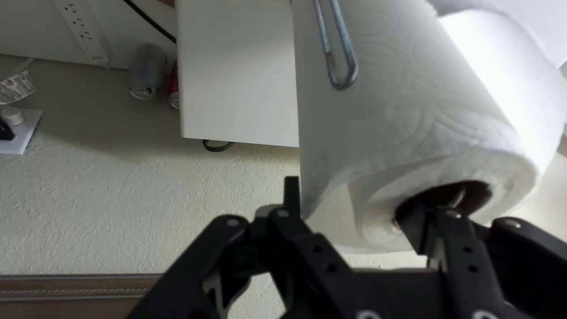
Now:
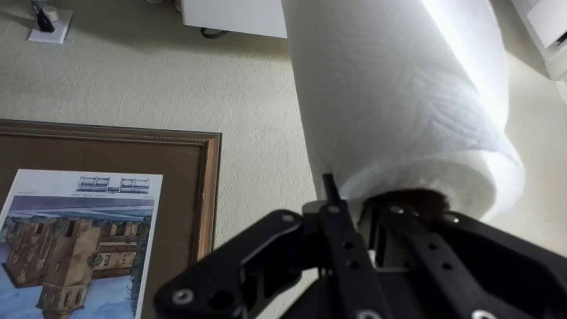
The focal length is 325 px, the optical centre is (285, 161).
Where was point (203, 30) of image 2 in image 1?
[205, 141]
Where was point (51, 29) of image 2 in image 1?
[10, 136]
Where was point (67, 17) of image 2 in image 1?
[35, 119]
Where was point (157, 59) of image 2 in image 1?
[144, 169]
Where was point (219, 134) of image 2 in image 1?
hidden
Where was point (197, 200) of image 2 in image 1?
out of view
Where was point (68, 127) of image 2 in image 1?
[13, 281]
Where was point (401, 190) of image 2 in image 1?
moved
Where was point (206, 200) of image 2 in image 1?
out of view
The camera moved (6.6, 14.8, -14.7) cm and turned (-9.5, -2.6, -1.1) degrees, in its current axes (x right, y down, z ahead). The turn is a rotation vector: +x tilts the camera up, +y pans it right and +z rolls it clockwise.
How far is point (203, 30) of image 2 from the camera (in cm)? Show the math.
Same point in image 1: (205, 141)
Lens distortion: small
Corrected for the turn = (205, 141) rotated by (9.5, 2.6, 1.1) degrees = (220, 85)
Parallax in y = 85 - 30 = 55 px
Pixels from centre = 85 - 161 = -76 px
Depth = (focal length * move down - pixels from centre * move ahead) / parallax = (325 * 14.8 - (-76) * (-14.7)) / 55 = (4810 - 1117.2) / 55 = 3692.8 / 55 = 67.1 cm
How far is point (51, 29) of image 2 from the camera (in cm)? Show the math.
Same point in image 1: (10, 136)
Lens distortion: small
Corrected for the turn = (10, 136) rotated by (9.5, 2.6, 1.1) degrees = (28, 77)
Parallax in y = 77 - 29 = 48 px
Pixels from centre = 77 - 161 = -84 px
Depth = (focal length * move down - pixels from centre * move ahead) / parallax = (325 * 14.8 - (-84) * (-14.7)) / 48 = (4810 - 1234.8) / 48 = 3575.2 / 48 = 74.5 cm
